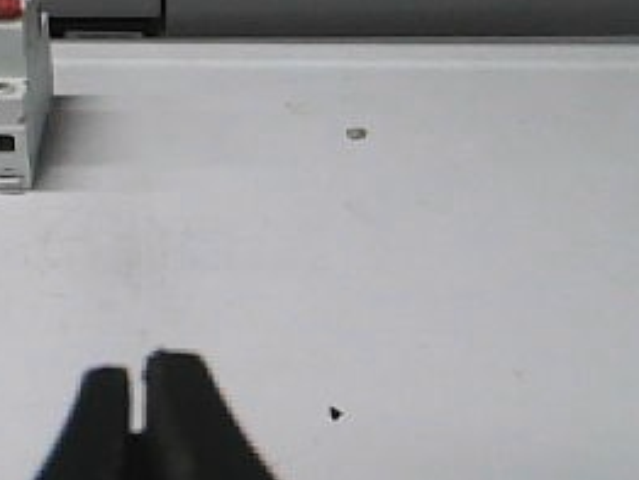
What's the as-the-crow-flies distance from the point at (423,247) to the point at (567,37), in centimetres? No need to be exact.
20 centimetres.

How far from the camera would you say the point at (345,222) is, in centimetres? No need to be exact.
45 centimetres.

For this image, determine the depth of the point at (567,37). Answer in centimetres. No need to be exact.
59 centimetres.

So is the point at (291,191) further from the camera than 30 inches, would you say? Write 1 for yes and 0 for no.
0

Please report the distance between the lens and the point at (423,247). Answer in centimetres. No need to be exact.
44 centimetres.

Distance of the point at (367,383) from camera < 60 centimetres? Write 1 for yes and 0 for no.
1

